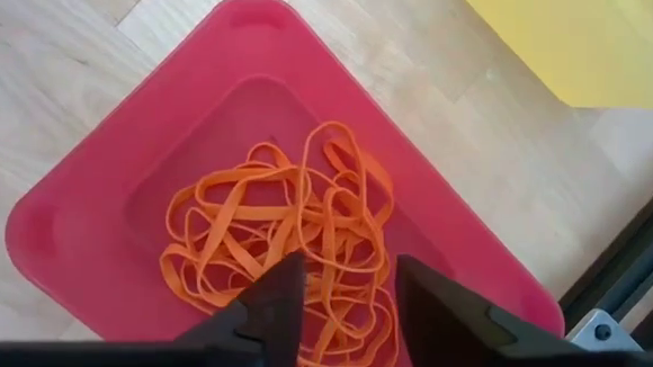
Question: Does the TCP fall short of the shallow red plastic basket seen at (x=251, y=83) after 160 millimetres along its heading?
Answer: no

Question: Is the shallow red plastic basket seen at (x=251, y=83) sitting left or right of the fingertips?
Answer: left

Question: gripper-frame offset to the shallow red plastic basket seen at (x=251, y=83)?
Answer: left: 45 millimetres; up: 48 millimetres; forward: 99 millimetres

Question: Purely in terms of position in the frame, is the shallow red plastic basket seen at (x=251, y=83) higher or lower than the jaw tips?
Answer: higher

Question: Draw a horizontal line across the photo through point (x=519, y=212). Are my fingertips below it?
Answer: yes

